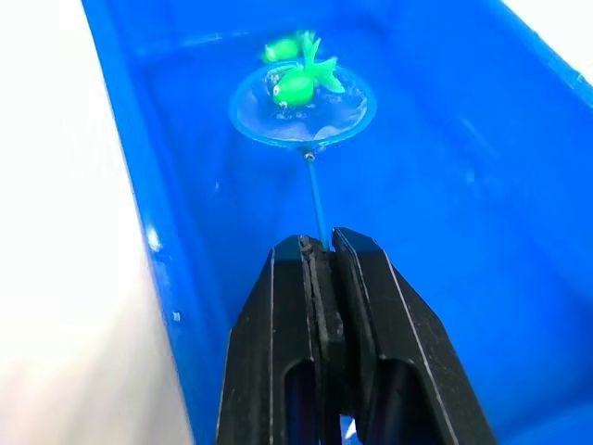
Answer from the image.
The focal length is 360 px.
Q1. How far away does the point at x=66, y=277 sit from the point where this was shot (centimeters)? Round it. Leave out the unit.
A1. 19

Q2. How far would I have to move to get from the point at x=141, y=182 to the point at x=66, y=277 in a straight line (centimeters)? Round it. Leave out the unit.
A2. 10

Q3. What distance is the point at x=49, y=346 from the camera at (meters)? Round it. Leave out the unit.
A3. 0.17

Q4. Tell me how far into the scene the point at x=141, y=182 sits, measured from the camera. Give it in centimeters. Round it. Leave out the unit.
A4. 13

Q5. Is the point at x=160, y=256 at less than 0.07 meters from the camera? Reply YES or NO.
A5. NO

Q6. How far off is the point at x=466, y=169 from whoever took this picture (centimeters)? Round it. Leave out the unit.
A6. 22

